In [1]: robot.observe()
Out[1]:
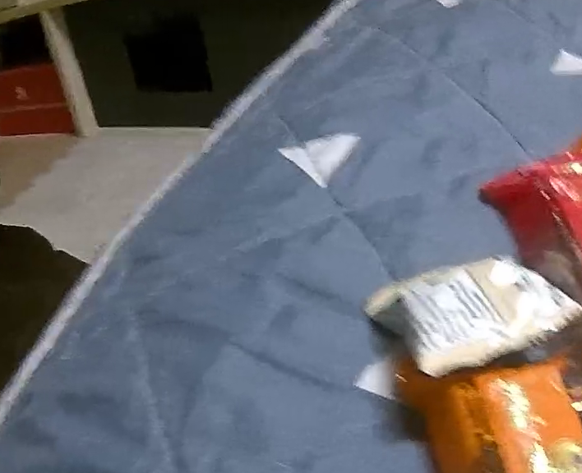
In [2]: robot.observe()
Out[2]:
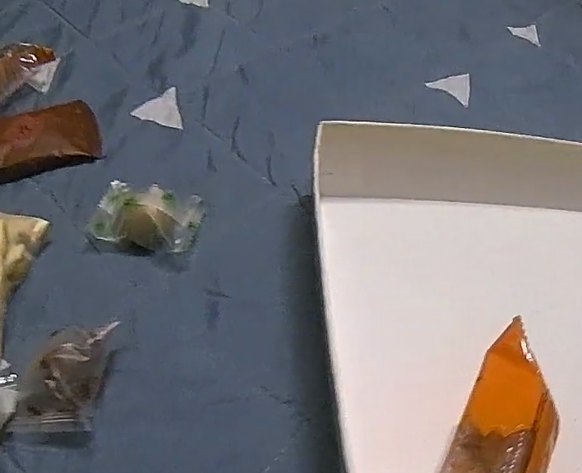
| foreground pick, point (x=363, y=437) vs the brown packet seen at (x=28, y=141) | Point (x=363, y=437) |
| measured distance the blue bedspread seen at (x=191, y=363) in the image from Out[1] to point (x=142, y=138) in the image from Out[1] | 80.9 centimeters |
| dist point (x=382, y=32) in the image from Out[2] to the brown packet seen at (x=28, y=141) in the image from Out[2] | 28.4 centimeters |
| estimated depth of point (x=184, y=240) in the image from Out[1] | 28.5 centimeters |
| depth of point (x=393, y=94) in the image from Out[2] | 42.6 centimeters |
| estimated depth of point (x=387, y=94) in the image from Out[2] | 42.4 centimeters |
